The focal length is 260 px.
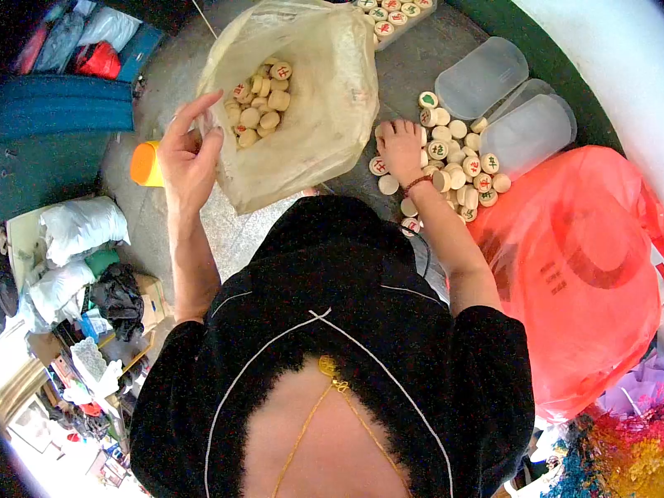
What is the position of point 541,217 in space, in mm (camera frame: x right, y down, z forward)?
(372, -61, 342)

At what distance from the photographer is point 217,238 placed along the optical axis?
1.47 m

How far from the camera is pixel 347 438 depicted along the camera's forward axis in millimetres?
125

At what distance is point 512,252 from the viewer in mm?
389

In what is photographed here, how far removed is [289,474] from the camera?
107mm

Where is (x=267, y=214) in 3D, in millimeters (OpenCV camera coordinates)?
(-357, -192, 1368)

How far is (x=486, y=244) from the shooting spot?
1.427 ft

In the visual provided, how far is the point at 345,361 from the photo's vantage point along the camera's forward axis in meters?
0.17

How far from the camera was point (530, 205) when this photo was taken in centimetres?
36.9

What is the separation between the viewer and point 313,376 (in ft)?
0.52

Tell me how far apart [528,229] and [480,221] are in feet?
0.37

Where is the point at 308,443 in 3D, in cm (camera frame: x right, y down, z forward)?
(-1.7, 11.8, 12.2)

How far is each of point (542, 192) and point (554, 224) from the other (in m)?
0.07

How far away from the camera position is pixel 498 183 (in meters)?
0.43
